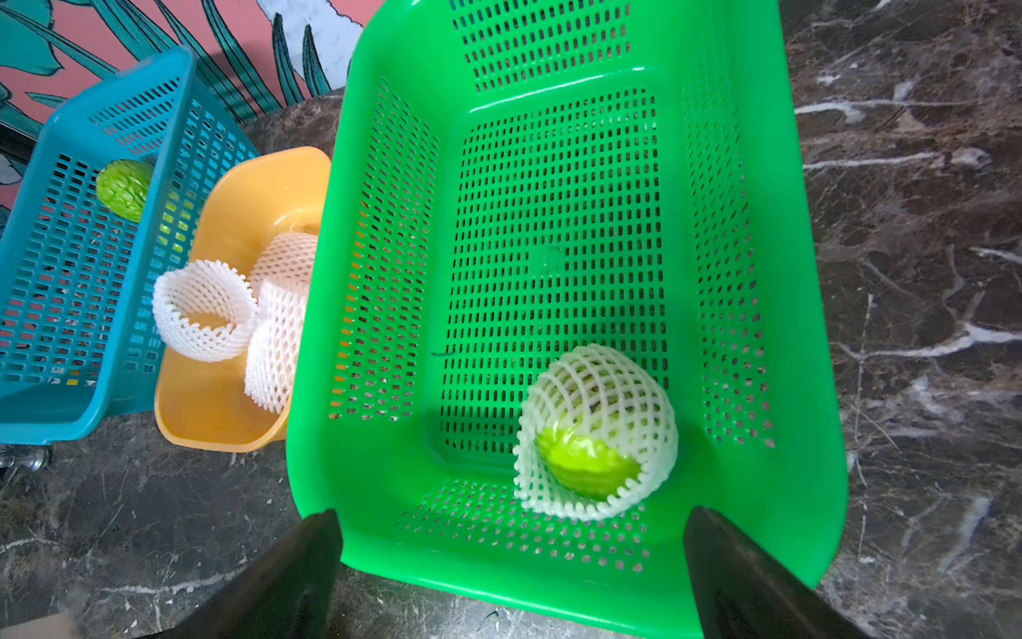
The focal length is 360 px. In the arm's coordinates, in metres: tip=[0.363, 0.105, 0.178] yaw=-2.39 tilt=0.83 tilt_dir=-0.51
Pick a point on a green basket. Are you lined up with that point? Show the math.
Green basket: pixel (566, 198)
Spot straight below the gripper: (565, 499)
Error right in the picture ≈ -0.001 m
Error up in the picture ≈ 0.204 m
Picture right, in the arm's axes = (cos(yaw), sin(yaw)) = (cos(-2.39), sin(-2.39)) = (-0.731, -0.683)
Picture up, in the arm's axes = (-sin(yaw), cos(yaw)) = (0.683, -0.731)
Move = error right × picture right + error up × picture up = -0.001 × (-0.731, -0.683) + 0.204 × (0.683, -0.731) = (0.140, -0.148) m
New position = tip + move = (0.363, 0.105) + (0.140, -0.148) = (0.503, -0.043) m
Length of the move = √(0.140² + (-0.148)²) = 0.204 m
Lined up (within 0.02 m)? 0.204 ≥ 0.02, so no
